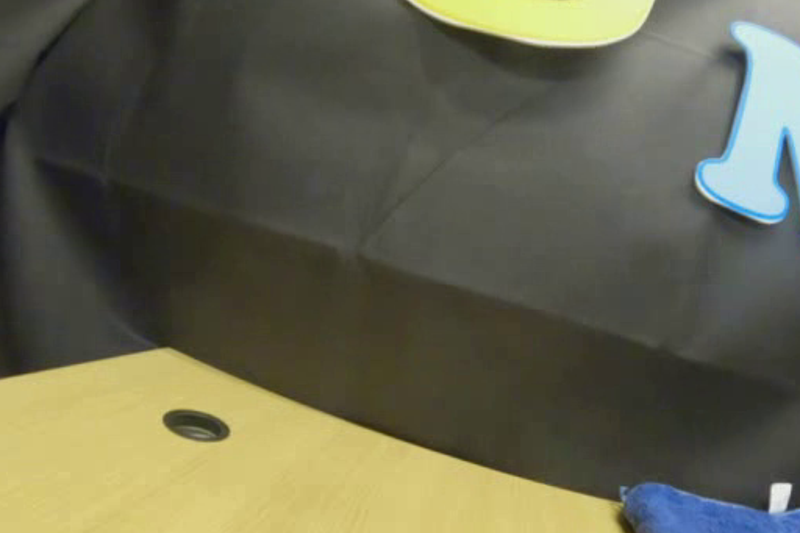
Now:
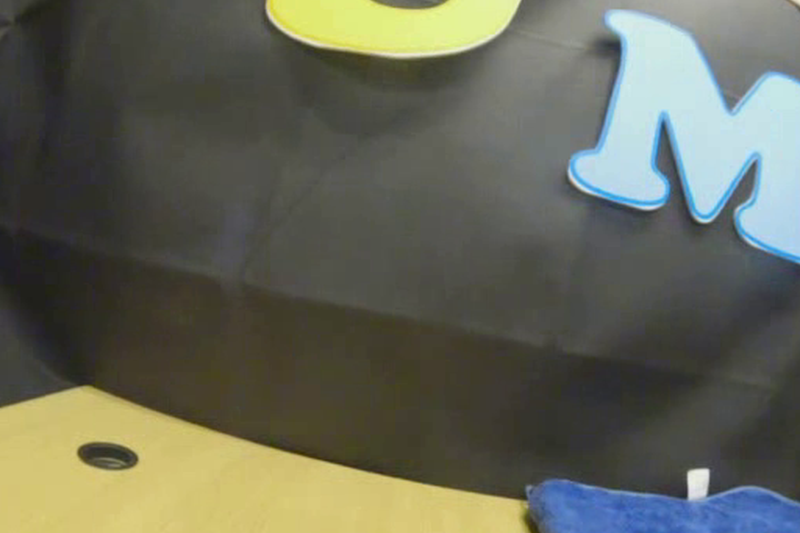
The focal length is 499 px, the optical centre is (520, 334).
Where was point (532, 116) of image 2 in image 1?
[659, 118]
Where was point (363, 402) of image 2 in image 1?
[469, 389]
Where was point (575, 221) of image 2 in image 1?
[698, 227]
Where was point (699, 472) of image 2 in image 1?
[782, 487]
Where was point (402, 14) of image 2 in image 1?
[537, 2]
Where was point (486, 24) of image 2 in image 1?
[622, 21]
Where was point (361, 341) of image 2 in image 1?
[476, 327]
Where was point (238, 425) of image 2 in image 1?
[332, 402]
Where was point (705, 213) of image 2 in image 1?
out of view
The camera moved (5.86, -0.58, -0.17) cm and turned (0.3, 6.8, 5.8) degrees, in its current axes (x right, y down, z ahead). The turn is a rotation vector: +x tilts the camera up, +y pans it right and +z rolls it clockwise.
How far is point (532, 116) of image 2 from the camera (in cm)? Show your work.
In image 1: (659, 118)
Lens distortion: too large to triangulate
Estimated depth ≈ 52.0 cm
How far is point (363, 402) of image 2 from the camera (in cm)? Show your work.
In image 1: (469, 389)
Lens distortion: too large to triangulate
Estimated depth ≈ 49.9 cm
